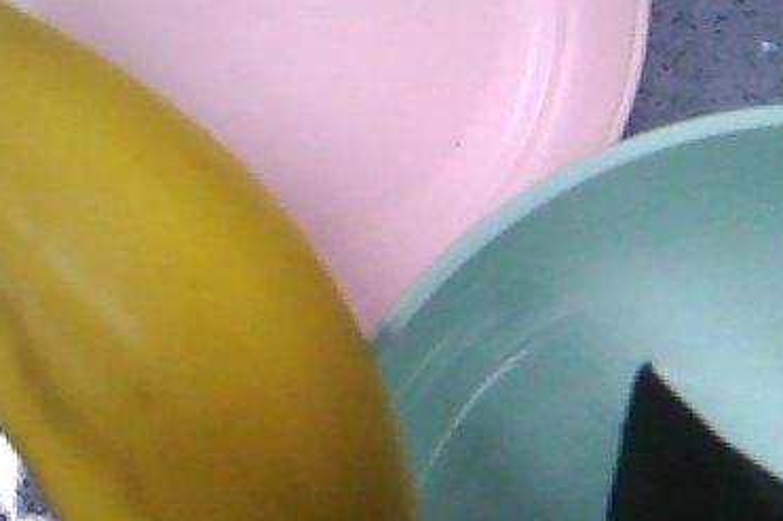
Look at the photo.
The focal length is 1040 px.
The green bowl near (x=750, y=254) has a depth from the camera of nine inches.
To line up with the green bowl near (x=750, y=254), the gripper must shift right.
